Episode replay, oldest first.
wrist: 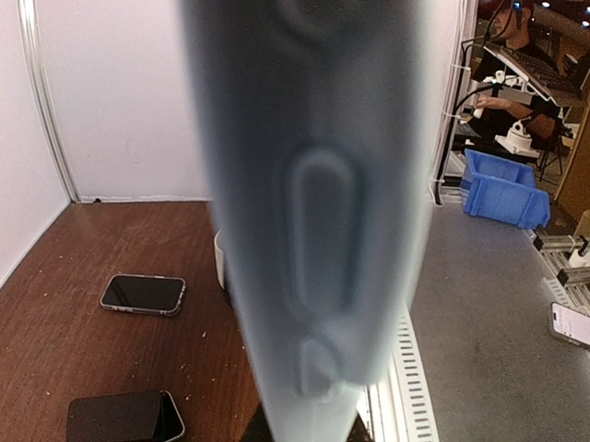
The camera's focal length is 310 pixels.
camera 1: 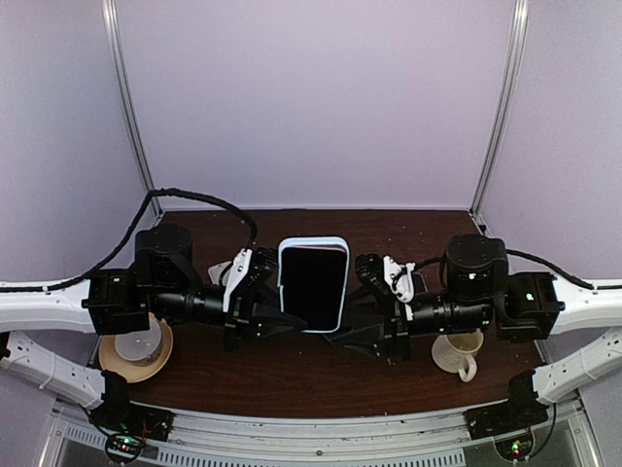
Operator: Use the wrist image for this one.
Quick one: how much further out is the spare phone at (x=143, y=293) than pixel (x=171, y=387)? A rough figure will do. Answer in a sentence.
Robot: Relative to the camera, the spare phone at (x=143, y=293) is deeper than pixel (x=171, y=387) by 12 centimeters.
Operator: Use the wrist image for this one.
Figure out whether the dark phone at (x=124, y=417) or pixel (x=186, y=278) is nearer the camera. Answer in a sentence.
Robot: Between the dark phone at (x=124, y=417) and pixel (x=186, y=278), the nearer to the camera turns out to be the dark phone at (x=124, y=417).
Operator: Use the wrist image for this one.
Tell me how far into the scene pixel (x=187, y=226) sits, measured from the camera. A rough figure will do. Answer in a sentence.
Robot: From where the picture was taken, pixel (x=187, y=226) is about 63 centimeters away.
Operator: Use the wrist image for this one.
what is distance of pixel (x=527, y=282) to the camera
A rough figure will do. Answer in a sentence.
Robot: Along the camera's viewing axis, pixel (x=527, y=282) is 50 centimeters out.
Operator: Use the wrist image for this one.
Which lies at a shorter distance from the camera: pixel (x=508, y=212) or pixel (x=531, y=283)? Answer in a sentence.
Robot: In the depth comparison of pixel (x=508, y=212) and pixel (x=531, y=283), the closer one is pixel (x=531, y=283).
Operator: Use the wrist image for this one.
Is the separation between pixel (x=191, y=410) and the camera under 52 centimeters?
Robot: Yes
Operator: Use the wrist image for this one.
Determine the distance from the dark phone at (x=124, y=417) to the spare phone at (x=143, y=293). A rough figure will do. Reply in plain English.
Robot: Straight-line distance, the dark phone at (x=124, y=417) to the spare phone at (x=143, y=293): 22 centimeters.
